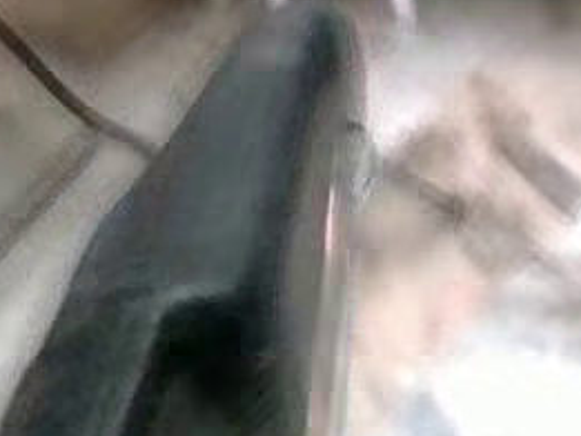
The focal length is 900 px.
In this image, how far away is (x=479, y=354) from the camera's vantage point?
1098mm

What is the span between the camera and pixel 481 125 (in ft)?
4.58

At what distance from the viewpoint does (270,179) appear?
0.07 metres

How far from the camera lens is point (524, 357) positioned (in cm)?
108.0

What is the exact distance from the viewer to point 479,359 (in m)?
1.09

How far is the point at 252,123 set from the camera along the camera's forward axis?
0.07 metres

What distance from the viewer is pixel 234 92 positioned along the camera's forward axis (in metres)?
0.07
